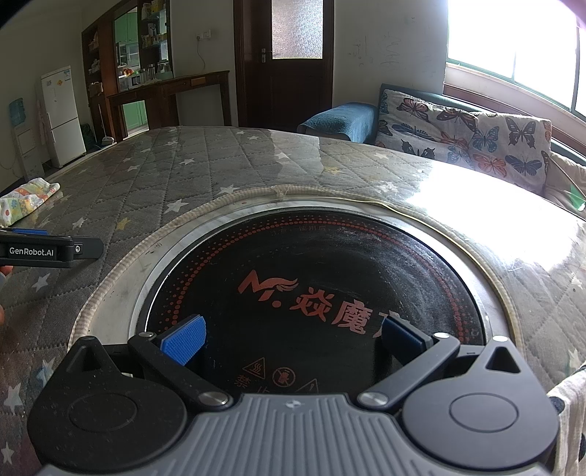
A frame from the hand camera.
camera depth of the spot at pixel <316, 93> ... 1879 millimetres
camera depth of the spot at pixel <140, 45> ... 2075 millimetres
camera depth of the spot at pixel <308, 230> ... 229 millimetres
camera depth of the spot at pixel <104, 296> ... 167 millimetres
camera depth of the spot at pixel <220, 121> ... 2222 millimetres
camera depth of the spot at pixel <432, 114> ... 1266 millimetres
